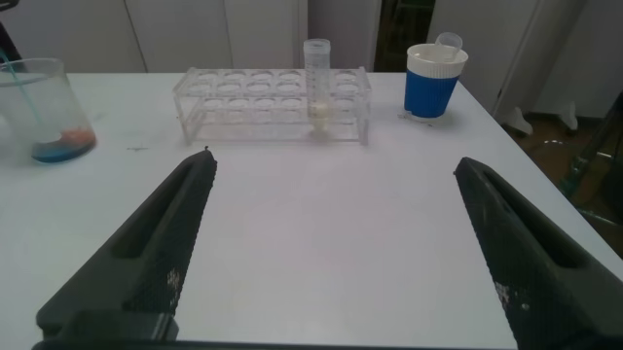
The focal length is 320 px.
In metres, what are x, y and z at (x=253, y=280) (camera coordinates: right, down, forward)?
(-0.046, 0.083, 0.259)

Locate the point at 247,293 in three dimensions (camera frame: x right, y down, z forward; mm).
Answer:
(-49, 91, 251)

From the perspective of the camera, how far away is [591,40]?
1567 millimetres

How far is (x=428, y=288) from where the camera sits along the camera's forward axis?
0.252 meters

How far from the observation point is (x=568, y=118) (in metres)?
1.748

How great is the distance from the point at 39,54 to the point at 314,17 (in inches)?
40.77

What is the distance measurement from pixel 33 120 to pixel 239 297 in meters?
0.314

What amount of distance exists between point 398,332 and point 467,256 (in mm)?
100

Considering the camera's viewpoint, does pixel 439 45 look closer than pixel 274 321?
No

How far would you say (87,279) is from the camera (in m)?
0.069

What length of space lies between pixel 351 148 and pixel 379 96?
16.4 cm

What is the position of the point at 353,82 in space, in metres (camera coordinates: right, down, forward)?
(0.058, -0.125, 0.410)

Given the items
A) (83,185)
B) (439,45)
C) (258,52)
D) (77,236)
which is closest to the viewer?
(77,236)

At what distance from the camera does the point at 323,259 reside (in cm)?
27.4

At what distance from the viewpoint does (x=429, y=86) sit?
418 mm

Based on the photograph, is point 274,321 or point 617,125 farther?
point 617,125

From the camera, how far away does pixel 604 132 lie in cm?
91.6

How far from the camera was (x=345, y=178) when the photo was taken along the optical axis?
0.359 metres

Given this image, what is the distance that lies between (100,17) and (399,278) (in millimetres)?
1486

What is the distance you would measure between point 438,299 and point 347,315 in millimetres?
74

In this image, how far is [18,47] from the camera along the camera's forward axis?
1.120 m

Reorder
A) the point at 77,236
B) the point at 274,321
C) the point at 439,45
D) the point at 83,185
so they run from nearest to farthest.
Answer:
the point at 274,321
the point at 77,236
the point at 83,185
the point at 439,45

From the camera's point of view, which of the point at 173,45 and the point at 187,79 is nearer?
the point at 187,79
